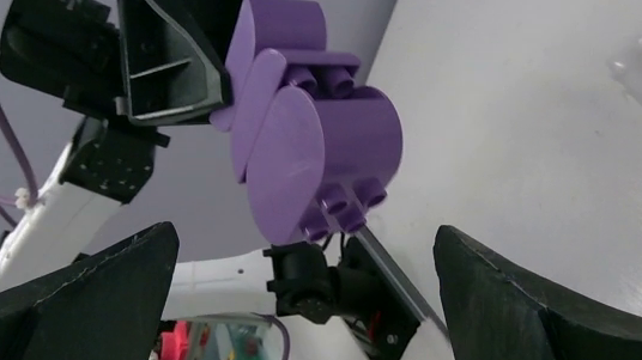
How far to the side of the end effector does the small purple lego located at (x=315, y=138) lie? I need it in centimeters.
0.4cm right
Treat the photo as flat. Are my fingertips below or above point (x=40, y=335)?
Above
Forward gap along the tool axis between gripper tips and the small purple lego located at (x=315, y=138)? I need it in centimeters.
About 1.8cm
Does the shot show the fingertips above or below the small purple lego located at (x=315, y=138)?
Below
